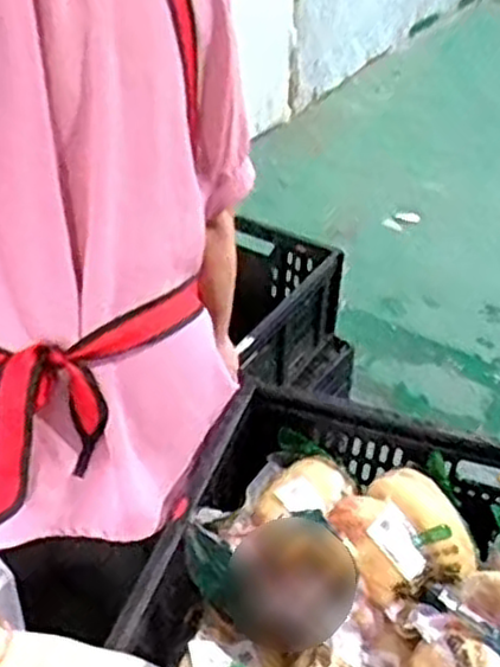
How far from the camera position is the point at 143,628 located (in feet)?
2.446

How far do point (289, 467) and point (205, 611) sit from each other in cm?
17.8

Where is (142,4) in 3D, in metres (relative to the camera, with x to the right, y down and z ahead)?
(-0.086, -0.265, 0.738)

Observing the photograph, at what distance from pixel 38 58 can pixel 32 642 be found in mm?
497

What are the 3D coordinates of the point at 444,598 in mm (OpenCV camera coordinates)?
(170, 231, 720)

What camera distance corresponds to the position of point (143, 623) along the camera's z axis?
747 mm

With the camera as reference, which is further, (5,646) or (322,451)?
(322,451)

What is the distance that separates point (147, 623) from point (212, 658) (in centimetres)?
7.0

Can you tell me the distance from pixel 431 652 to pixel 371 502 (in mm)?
155

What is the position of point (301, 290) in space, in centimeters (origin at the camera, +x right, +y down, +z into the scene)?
(9.4, -7.5, 156.2)

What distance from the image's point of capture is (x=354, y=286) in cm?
254.9

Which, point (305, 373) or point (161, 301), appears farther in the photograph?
point (305, 373)

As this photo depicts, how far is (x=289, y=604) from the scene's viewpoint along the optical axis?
0.755m

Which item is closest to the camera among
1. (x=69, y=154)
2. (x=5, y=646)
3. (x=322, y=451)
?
(x=5, y=646)

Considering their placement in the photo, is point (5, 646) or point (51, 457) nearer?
point (5, 646)

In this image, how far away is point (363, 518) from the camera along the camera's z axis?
2.518ft

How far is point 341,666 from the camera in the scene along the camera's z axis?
27.14 inches

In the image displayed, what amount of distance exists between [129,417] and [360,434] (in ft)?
0.839

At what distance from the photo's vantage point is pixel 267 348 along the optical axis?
4.861ft

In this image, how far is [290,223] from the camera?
2868 millimetres

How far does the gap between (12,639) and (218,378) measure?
571 mm

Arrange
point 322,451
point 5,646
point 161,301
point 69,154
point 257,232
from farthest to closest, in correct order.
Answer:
point 257,232, point 322,451, point 161,301, point 69,154, point 5,646

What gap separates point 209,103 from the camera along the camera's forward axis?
2.867 feet
